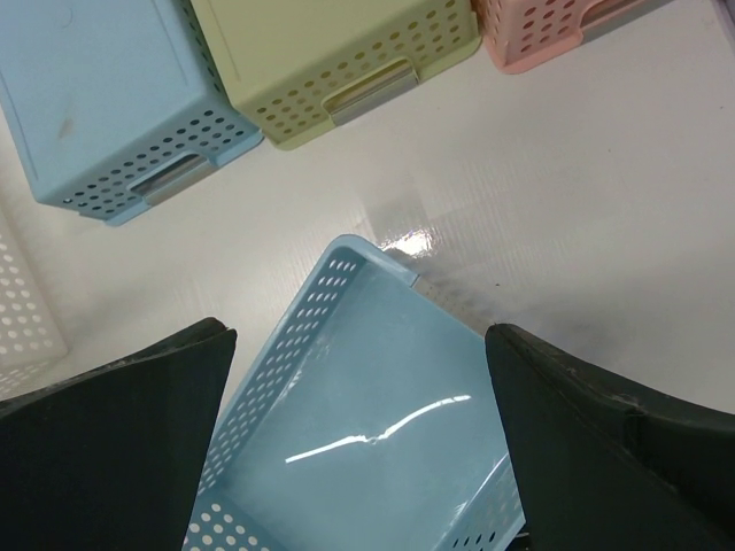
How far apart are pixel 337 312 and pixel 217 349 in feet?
0.89

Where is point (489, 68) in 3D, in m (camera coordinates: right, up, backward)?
(0.106, 0.172, -0.378)

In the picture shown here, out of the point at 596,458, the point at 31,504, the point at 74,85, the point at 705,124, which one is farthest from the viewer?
the point at 74,85

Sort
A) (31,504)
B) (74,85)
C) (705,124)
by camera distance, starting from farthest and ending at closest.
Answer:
(74,85) → (705,124) → (31,504)

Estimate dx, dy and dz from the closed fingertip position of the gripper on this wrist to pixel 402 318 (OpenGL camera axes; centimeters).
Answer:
(3.5, -2.2, -24.1)

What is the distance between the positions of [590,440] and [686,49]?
1.268 feet

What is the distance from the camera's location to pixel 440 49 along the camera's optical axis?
0.37 meters

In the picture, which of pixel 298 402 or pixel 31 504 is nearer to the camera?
pixel 31 504

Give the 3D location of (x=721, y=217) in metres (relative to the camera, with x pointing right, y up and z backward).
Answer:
(0.268, 0.041, -0.334)

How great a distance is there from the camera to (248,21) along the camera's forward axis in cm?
33.8

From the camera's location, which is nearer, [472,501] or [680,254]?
[680,254]

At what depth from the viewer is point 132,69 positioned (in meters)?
0.36

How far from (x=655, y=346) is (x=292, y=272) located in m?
0.30

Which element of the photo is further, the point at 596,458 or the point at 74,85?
the point at 74,85

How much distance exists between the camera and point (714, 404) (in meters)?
0.33

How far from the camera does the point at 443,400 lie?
0.38 m

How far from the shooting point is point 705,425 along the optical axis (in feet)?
0.20

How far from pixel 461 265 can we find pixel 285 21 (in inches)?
9.18

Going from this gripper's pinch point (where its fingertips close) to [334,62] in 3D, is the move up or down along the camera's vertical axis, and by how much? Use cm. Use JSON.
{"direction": "up", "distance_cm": 17.5}

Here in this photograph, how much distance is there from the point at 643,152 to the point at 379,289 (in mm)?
237

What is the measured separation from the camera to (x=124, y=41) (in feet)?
1.20

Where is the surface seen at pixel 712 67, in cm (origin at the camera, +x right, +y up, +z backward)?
(26.4, 15.5, -33.8)

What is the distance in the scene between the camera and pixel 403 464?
1.274ft

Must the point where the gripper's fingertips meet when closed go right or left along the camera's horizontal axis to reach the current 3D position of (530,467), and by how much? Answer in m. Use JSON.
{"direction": "right", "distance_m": 0.044}

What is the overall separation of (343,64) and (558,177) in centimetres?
19.2

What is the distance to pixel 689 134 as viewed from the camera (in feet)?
1.12

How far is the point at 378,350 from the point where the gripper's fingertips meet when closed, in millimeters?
251
